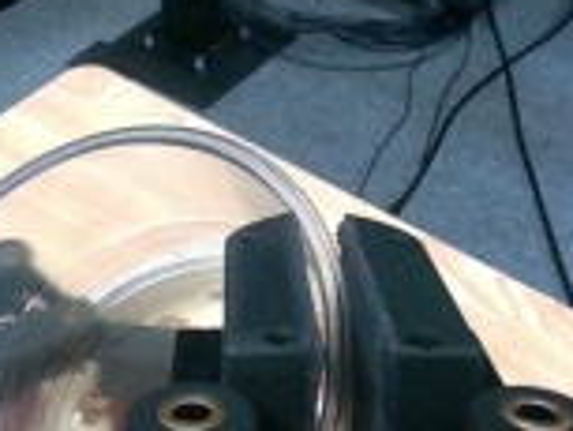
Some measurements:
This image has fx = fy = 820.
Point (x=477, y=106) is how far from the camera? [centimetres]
It's roughly 159.0 centimetres from the lens.
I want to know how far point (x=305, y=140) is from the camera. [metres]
About 1.546 metres.
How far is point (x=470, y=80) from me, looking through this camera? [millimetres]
It's roughly 1645 millimetres from the lens.
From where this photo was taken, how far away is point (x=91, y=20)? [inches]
71.0 inches or so.
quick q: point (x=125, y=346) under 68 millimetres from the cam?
No
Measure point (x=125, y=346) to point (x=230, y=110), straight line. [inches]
Around 57.9 inches, point to point.
